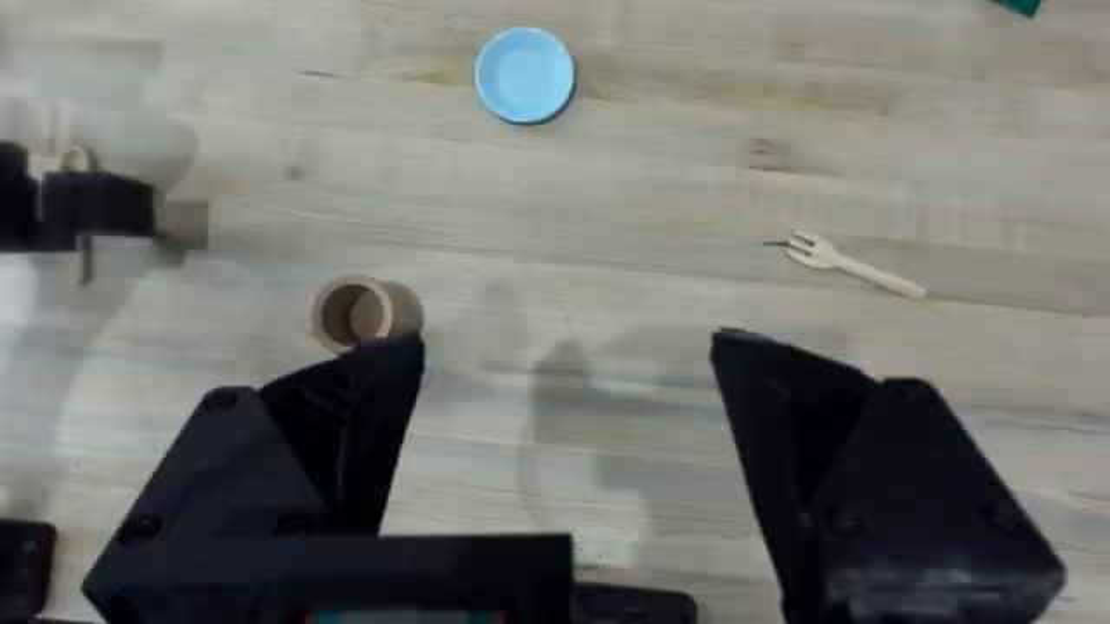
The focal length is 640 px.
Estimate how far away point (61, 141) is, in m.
0.52
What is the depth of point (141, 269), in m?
0.51
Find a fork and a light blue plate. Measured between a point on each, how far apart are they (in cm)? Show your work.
Fork: pixel (810, 250), depth ≈ 50.0 cm
Light blue plate: pixel (526, 63), depth ≈ 51.1 cm
Gap in the image plane ≈ 27.1 cm
Depth gap = 51.1 − 50.0 = 1.1 cm
Distance = √(gap in the image plane² + depth gap²) = √(27.1² + 1.1²) = 27.1 cm
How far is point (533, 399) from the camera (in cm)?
49.6
